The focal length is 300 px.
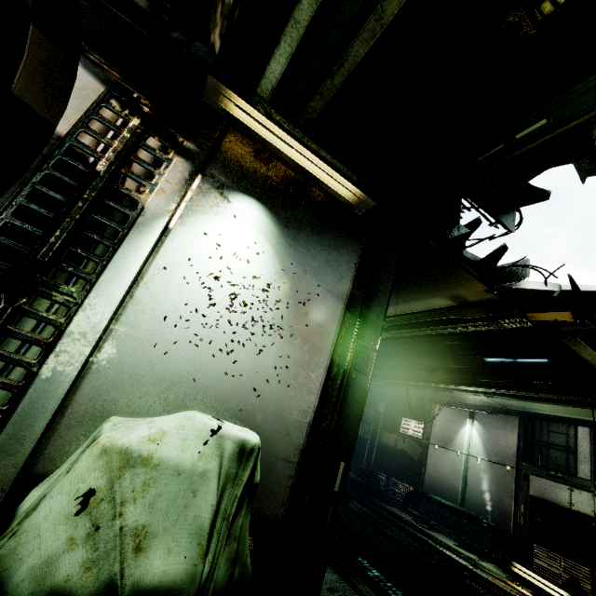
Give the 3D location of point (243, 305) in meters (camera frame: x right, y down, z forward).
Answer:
(-0.39, 0.06, 2.15)

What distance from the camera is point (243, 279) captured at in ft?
7.54

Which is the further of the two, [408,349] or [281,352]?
[408,349]

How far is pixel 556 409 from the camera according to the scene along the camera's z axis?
27.6 ft

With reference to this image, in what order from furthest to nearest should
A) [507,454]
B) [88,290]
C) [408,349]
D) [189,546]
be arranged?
[507,454]
[408,349]
[88,290]
[189,546]

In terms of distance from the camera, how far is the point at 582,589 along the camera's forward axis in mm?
6984

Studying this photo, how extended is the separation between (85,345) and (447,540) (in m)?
11.9

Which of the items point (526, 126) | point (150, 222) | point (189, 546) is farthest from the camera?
point (526, 126)

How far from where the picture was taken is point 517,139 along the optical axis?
91.4 inches

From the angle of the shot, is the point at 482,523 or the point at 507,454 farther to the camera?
the point at 507,454

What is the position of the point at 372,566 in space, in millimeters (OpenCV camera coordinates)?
(1287, 4670, 5180)

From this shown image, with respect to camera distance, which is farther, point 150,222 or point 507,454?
point 507,454

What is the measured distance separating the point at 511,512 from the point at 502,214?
11.2 metres

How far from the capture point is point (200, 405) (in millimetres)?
1999

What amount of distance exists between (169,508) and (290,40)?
100 inches

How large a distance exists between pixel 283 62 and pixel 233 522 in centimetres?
261

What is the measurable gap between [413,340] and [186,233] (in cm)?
789

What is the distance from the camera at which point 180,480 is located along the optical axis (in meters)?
1.29

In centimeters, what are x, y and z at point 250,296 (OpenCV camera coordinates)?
(-36, -1, 230)

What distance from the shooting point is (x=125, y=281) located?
6.18 ft

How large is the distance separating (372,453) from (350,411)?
14473 millimetres

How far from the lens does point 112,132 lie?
203 cm

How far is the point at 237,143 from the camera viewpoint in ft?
8.13
